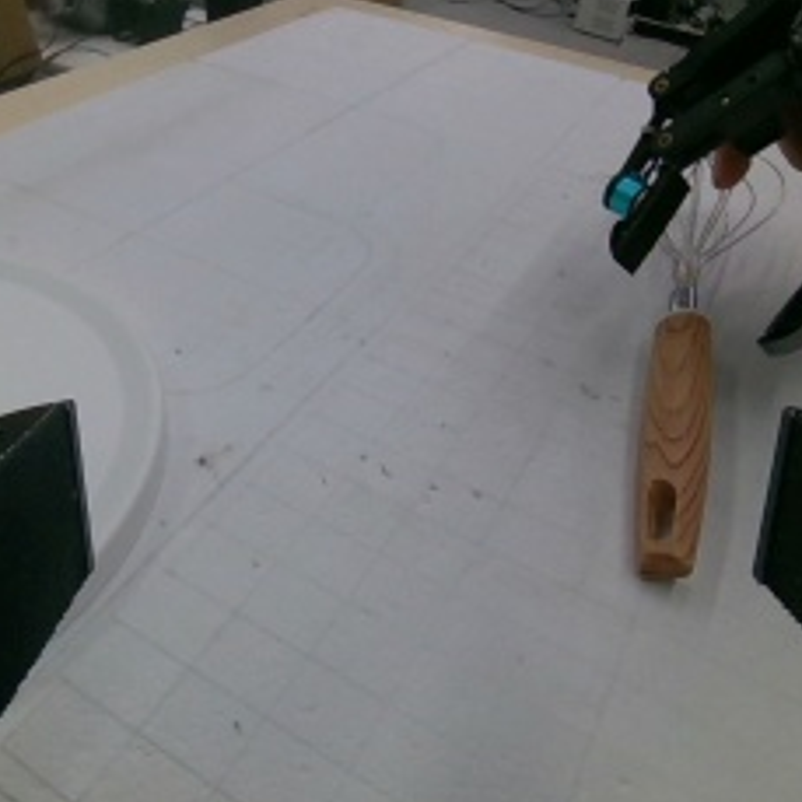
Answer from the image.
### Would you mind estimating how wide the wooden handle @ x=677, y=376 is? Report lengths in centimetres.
2.1 cm

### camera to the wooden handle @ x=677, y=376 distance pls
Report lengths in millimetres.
268 mm

